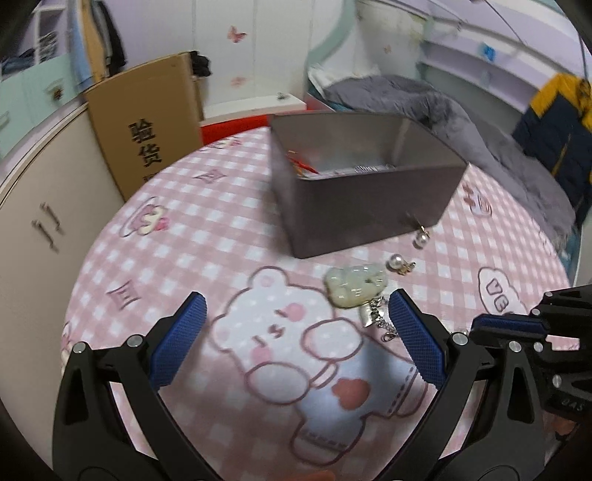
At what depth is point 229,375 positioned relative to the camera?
4.02 inches

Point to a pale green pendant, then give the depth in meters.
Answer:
[355, 289], 0.137 meters

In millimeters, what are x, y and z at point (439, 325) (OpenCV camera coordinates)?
(58, 40, 74)

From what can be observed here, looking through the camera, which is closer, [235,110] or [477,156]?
[477,156]

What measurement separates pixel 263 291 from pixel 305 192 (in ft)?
0.222

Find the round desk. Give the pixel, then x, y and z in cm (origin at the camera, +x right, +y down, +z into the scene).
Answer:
(229, 237), at (-5.1, 0.7, 16.7)

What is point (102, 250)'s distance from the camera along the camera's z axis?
0.150 metres

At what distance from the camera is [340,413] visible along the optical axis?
0.294 ft

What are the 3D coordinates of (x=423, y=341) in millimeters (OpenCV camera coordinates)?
(49, 44, 72)

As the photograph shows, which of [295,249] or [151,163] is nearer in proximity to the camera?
[295,249]

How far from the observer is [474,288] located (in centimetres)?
13.8

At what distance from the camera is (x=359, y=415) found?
0.288ft

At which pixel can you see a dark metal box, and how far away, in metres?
(363, 207), 0.131 metres

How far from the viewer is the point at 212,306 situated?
5.12 inches

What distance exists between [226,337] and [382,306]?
0.097 meters

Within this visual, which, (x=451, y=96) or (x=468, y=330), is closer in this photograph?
(x=468, y=330)

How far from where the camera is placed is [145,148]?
75.5cm

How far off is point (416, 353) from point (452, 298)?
0.282 ft

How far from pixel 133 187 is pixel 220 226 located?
3.238ft

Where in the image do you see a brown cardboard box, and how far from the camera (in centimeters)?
[144, 122], 67.8 centimeters

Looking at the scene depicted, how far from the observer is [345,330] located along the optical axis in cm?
12.3
